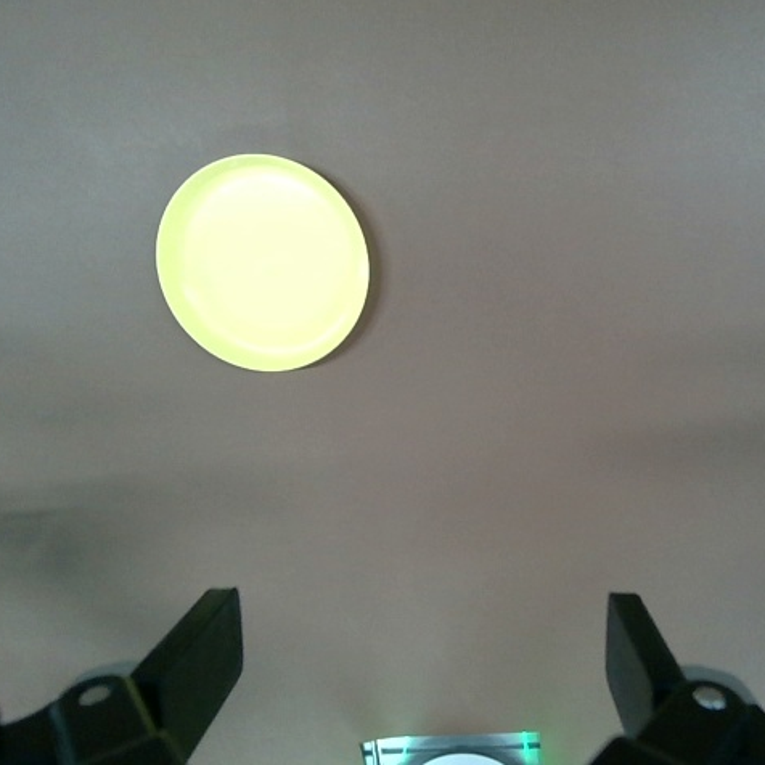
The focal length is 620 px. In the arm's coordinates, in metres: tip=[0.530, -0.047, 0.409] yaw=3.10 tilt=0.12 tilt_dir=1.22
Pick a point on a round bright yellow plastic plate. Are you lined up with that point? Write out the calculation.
Round bright yellow plastic plate: pixel (262, 249)
Spot straight below the gripper: (471, 344)
Error right in the image ≈ -0.181 m
Error up in the image ≈ 0.087 m
Image right, in the arm's axes = (cos(yaw), sin(yaw)) = (cos(3.10), sin(3.10)) = (-0.999, 0.042)
Image up, in the arm's axes = (-sin(yaw), cos(yaw)) = (-0.042, -0.999)
Move = error right × image right + error up × image up = -0.181 × (-0.999, 0.042) + 0.087 × (-0.042, -0.999) = (0.177, -0.095) m
Goal = tip + move = (0.530, -0.047) + (0.177, -0.095) = (0.707, -0.142) m
Distance to move = √(0.177² + (-0.095)²) = 0.201 m
Lined up (within 0.02 m)? 0.201 ≥ 0.02, so no
